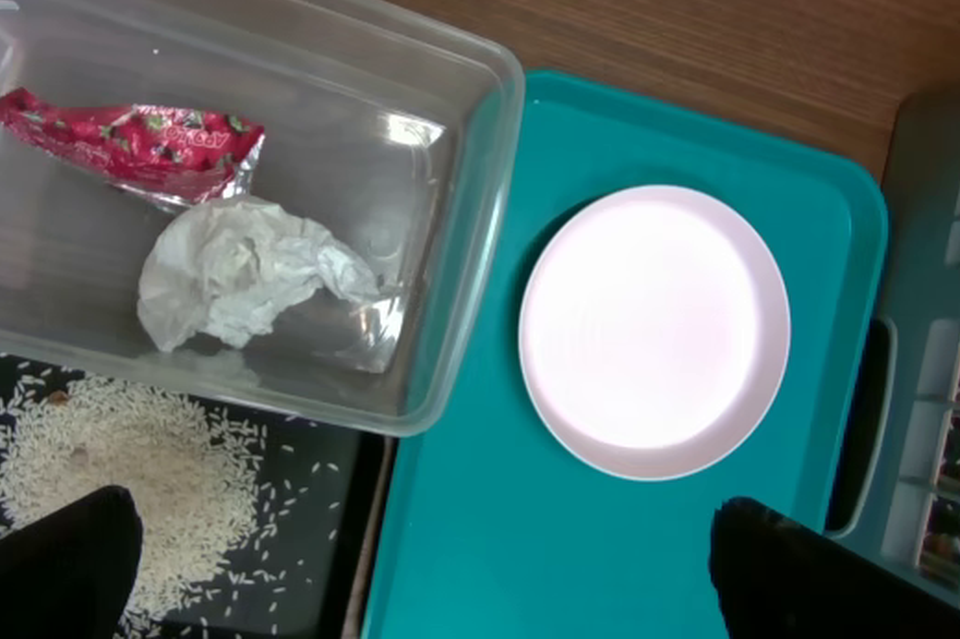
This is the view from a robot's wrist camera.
Depth-wise, along the approach, the red snack wrapper at x=170, y=152 lies in front of the fingers by 25.9 cm.
To line up with the red snack wrapper at x=170, y=152, the gripper must shift left.
